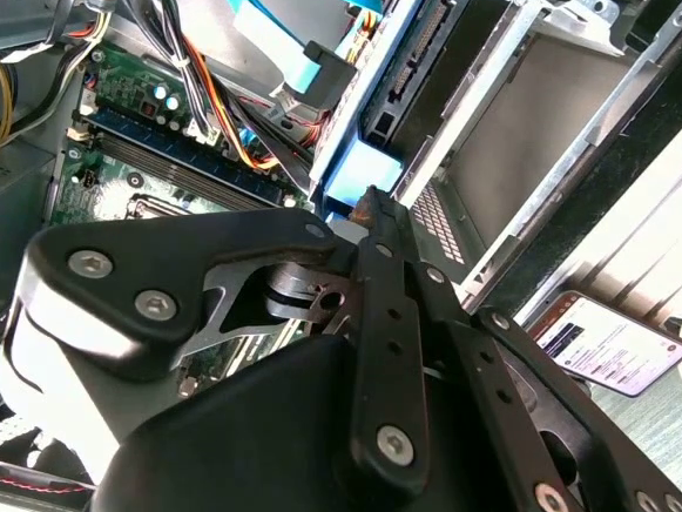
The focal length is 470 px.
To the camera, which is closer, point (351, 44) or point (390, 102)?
point (390, 102)

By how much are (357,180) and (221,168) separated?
15.6cm

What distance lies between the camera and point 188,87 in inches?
9.89

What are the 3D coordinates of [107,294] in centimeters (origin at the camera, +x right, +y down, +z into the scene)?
(-3.5, 0.6, 7.0)

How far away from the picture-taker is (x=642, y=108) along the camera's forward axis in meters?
0.154

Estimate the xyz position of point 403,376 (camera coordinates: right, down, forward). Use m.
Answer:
(0.010, 0.020, 0.078)

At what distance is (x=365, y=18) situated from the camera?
219mm

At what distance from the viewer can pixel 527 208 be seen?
7.10 inches

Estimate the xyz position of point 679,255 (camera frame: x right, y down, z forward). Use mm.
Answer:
(286, -1, 386)

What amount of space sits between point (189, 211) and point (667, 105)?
0.983 ft

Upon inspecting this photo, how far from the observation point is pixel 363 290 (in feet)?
0.321

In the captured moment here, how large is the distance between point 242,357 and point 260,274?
9.34 inches

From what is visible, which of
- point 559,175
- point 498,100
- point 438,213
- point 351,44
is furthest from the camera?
point 498,100

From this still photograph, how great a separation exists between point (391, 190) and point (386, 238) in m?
0.070

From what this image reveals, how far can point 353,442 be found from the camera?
6.3cm

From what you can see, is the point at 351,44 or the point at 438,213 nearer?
the point at 351,44

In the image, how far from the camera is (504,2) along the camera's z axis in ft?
0.515

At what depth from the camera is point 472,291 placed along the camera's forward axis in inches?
7.88

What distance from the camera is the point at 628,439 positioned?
9.3 cm

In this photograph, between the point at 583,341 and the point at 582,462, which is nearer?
the point at 582,462

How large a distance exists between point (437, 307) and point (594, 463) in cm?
4.5

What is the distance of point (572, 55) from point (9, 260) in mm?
389

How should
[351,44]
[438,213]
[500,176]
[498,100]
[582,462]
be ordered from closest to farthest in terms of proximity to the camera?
[582,462], [351,44], [500,176], [438,213], [498,100]
